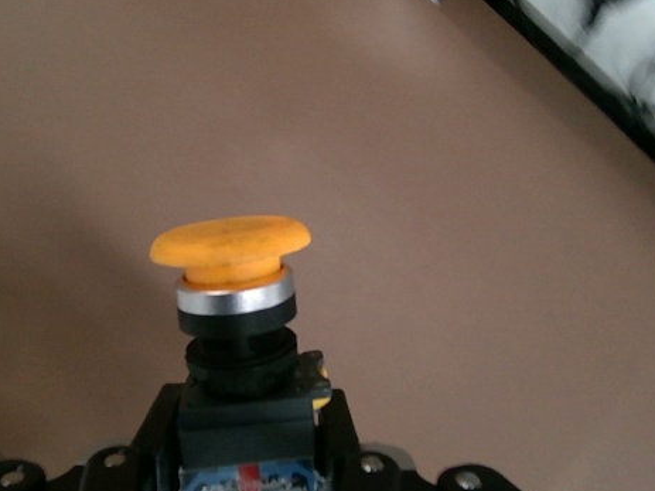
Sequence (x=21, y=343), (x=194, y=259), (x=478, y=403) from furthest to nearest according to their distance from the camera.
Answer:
(x=478, y=403) > (x=21, y=343) > (x=194, y=259)

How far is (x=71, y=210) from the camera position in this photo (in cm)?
46.2

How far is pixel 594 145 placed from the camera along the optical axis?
1.793ft

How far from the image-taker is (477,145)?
0.526 m

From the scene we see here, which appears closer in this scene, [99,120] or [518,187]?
[99,120]

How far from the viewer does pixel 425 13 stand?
51.9 cm

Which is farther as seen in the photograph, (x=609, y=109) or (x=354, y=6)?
(x=609, y=109)

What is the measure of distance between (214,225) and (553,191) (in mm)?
469

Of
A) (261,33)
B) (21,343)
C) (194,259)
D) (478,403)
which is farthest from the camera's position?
(478,403)

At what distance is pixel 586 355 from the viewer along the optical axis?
1.780 feet

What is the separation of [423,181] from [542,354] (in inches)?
7.84

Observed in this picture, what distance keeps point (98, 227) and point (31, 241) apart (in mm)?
57

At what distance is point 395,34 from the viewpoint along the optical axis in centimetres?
51.4

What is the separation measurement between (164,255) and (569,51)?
521 millimetres

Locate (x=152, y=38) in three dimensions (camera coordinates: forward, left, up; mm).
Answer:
(474, 158, 186)

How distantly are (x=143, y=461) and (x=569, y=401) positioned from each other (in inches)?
19.97

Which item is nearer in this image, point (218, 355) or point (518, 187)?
point (218, 355)

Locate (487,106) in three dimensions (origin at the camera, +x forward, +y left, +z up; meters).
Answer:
(0.528, -0.153, 0.133)

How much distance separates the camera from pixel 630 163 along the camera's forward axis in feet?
1.812

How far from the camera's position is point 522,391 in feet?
1.744

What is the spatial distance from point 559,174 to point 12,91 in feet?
1.676

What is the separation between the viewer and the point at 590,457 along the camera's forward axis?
542 millimetres

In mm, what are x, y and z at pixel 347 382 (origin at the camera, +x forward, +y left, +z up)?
(503, -17, -124)
